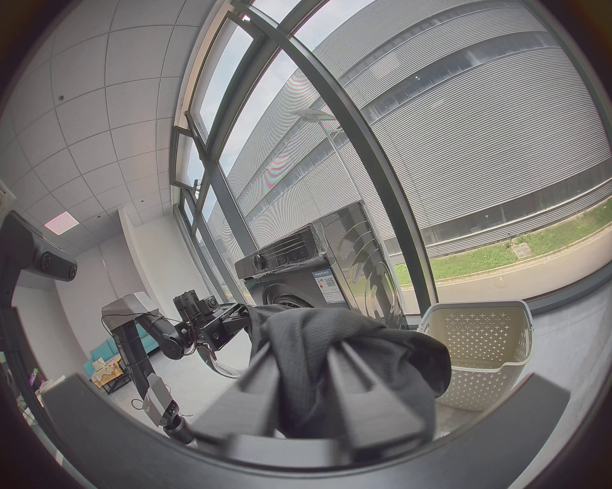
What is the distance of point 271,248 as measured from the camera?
21.21 inches

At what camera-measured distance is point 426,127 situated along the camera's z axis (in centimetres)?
49.6

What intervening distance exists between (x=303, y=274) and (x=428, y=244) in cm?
60.6

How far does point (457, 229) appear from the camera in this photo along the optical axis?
55.9cm

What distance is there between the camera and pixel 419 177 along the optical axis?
593 millimetres

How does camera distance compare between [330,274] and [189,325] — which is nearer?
[189,325]

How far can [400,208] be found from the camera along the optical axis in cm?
55.4

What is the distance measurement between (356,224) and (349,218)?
3.8 centimetres

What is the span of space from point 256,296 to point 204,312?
0.47 m

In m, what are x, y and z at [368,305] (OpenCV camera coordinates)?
(0.194, 0.188, 0.483)

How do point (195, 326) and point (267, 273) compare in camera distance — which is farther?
point (267, 273)

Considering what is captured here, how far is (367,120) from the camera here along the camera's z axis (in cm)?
62.6

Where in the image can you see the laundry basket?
(484, 351)

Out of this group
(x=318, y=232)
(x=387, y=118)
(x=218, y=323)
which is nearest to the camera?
(x=218, y=323)

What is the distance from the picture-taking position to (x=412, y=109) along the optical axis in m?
0.50

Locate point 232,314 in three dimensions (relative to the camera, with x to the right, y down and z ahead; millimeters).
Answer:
(-138, 131, 283)

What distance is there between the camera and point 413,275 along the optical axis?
23.29 inches

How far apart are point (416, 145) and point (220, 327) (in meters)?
0.89
